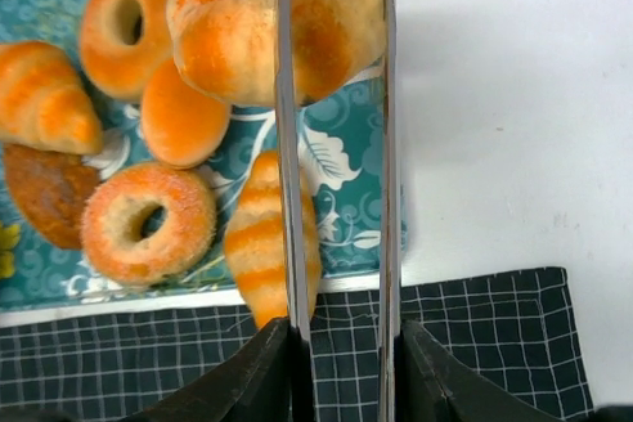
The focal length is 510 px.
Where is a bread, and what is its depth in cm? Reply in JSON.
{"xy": [18, 90], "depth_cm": 33.9}
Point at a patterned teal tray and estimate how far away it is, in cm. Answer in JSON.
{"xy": [37, 4], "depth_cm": 40.7}
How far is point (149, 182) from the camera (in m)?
0.340
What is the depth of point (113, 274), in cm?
34.5
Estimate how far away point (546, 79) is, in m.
0.348
